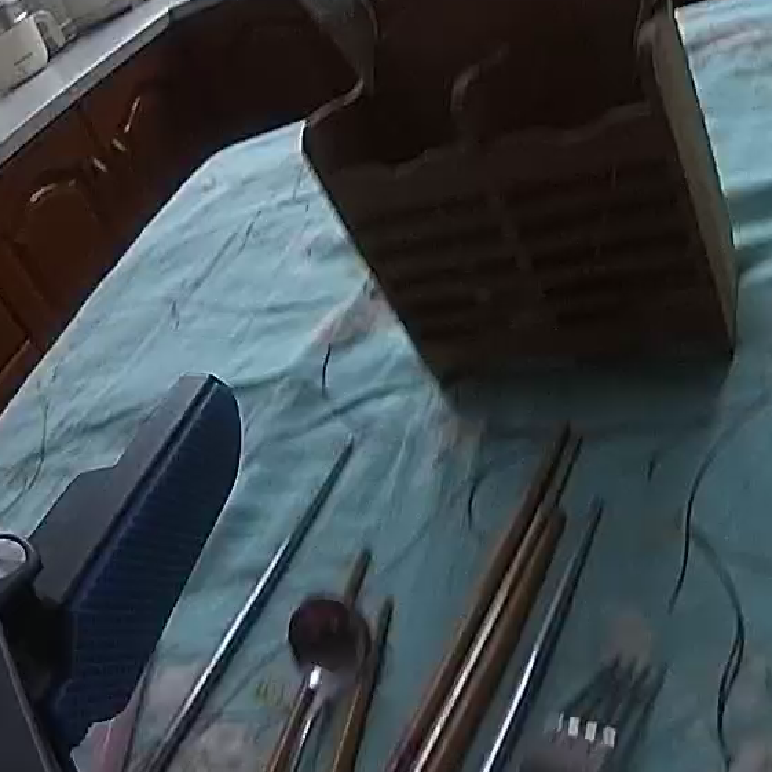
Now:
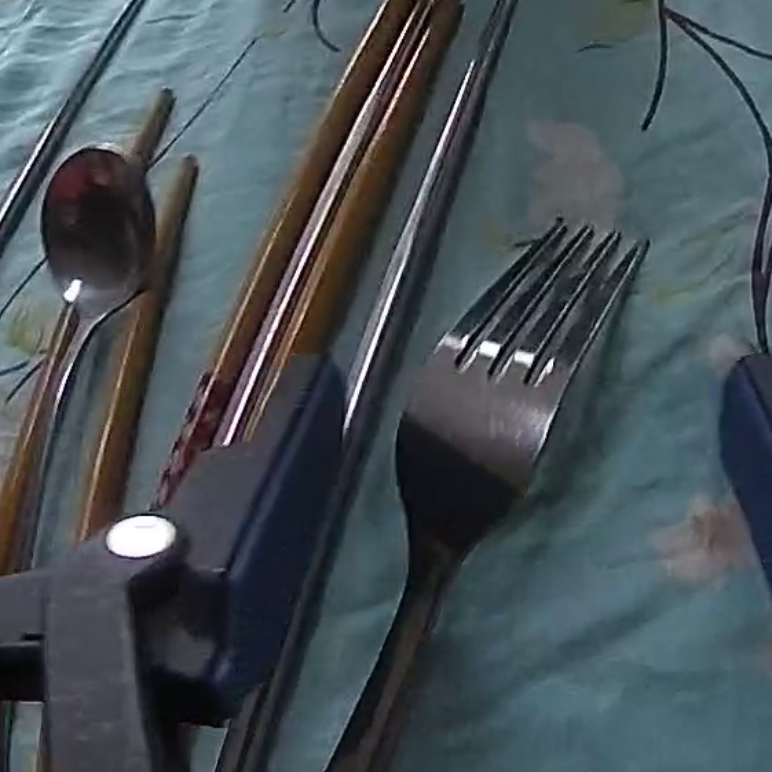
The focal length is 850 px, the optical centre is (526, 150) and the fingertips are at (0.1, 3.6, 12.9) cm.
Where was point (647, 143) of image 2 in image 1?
[671, 613]
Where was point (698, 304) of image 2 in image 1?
[690, 704]
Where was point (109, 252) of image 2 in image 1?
[340, 660]
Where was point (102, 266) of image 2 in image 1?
[334, 667]
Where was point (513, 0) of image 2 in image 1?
[598, 515]
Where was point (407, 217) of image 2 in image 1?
[529, 654]
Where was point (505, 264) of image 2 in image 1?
[585, 680]
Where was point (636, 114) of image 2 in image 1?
[666, 596]
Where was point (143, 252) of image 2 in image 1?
[363, 661]
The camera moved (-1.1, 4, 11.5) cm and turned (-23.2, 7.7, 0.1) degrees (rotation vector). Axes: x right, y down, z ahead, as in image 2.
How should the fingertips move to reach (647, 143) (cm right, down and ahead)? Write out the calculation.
In image 1: (671, 613)
Lens distortion: too large to triangulate
Estimated depth ≈ 14.7 cm
Right of the camera = (x − centre x) × depth / focal length = (647 − 526) × 14.7 / 850 = 2.1 cm
Down from the camera = (y − centre y) × depth / focal length = (143 − 150) × 14.7 / 850 = -0.1 cm
From the fingertips = (right, down, depth) − fingertips = (2.1, -0.1, 14.7) − (0.1, 3.6, 12.9) = (2.0, -3.7, 1.8) cm
If I closed now, would that point be between the fingertips? no
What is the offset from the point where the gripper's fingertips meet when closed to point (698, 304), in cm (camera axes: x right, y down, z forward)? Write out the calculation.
In image 1: (690, 704)
Lens distortion: too large to triangulate
Estimated depth ≈ 12.6 cm
Right of the camera = (x − centre x) × depth / focal length = (698 − 526) × 12.6 / 850 = 2.5 cm
Down from the camera = (y − centre y) × depth / focal length = (304 − 150) × 12.6 / 850 = 2.3 cm
From the fingertips = (right, down, depth) − fingertips = (2.5, 2.3, 12.6) − (0.1, 3.6, 12.9) = (2.4, -1.3, -0.3) cm
If I closed now, would that point be between the fingertips? maybe
